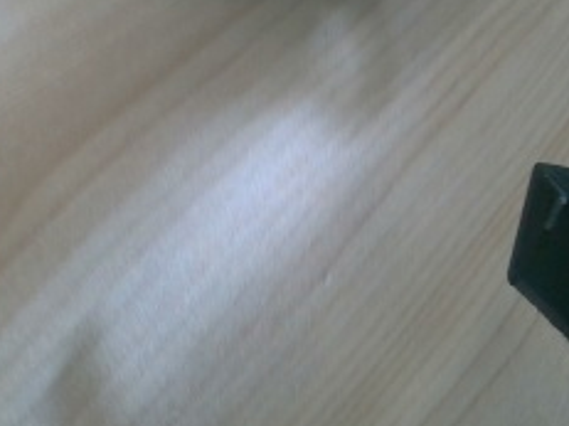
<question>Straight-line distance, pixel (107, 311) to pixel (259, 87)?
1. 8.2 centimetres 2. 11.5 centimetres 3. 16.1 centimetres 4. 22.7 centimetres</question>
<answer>1</answer>
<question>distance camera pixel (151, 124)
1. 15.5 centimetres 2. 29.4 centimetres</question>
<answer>1</answer>
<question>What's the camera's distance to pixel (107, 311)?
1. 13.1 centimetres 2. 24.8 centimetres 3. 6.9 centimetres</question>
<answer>1</answer>
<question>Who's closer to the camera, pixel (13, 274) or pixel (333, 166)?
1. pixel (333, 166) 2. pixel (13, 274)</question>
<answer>2</answer>
